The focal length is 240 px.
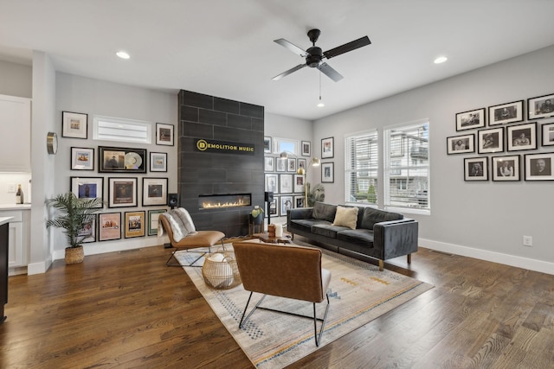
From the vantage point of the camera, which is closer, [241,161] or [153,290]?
[153,290]

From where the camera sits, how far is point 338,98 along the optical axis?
208 inches

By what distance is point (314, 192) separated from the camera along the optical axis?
22.4 feet

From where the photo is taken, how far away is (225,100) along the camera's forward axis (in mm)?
5277

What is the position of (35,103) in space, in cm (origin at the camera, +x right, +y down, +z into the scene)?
(-340, -115, 337)

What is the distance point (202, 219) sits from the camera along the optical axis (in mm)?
4949

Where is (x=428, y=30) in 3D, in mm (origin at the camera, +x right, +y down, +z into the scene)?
(1822, -1858, 2883)

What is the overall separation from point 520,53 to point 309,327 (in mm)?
4654

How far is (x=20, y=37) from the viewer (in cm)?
303

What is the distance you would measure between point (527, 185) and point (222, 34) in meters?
4.71

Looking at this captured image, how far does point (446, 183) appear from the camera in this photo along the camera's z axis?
431 centimetres

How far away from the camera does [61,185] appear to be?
4027 millimetres

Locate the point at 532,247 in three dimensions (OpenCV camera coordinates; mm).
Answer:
(3625, 895, 3387)

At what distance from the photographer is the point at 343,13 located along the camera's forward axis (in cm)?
259

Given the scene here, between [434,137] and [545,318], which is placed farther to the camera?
[434,137]

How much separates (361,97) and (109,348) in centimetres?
555

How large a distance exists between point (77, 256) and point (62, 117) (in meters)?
2.33

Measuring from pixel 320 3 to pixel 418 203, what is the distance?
4.00 metres

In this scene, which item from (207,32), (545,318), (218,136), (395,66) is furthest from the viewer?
(218,136)

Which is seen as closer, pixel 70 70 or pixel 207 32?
pixel 207 32

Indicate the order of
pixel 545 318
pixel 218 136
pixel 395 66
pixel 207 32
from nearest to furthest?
pixel 545 318, pixel 207 32, pixel 395 66, pixel 218 136

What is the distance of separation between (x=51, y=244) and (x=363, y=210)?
5.27 meters

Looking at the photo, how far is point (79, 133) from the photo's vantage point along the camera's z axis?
414cm
